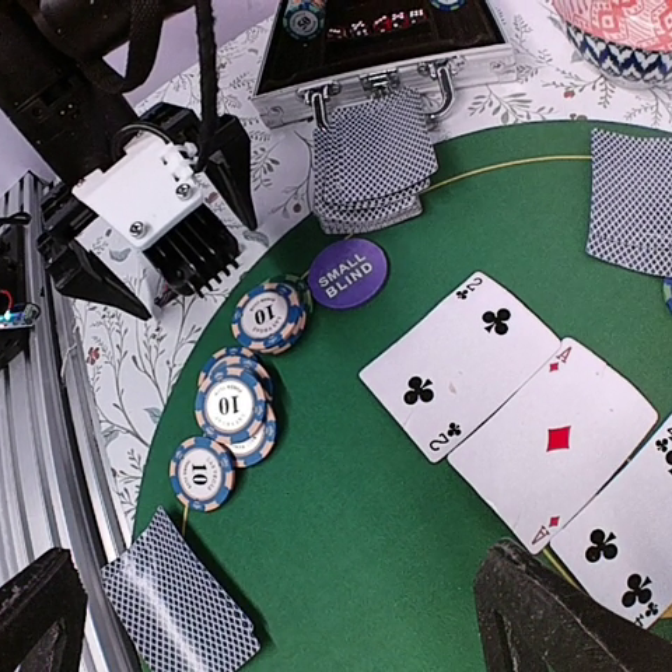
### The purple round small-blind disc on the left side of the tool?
no

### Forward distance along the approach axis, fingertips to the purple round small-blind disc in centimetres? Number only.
19.0

